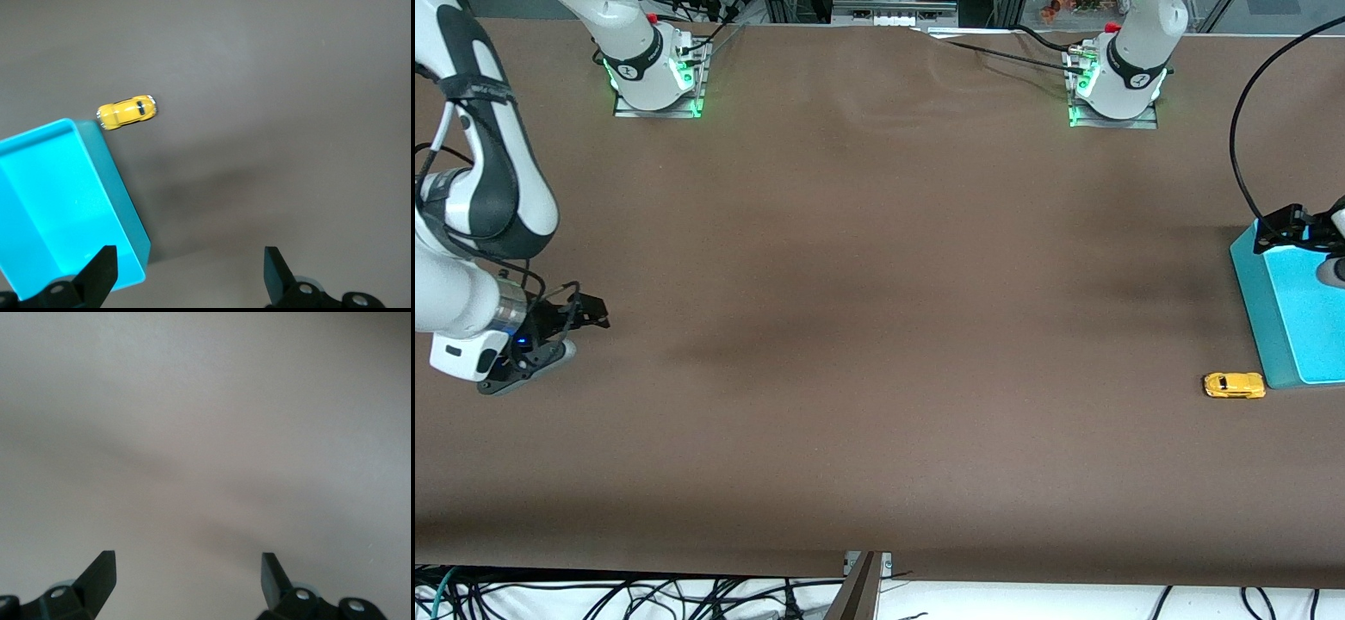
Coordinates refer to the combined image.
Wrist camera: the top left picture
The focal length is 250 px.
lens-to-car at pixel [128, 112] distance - 46.7 centimetres
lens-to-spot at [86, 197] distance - 52.7 centimetres
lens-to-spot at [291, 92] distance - 48.4 centimetres
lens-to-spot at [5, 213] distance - 48.2 centimetres
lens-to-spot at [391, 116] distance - 49.8 centimetres
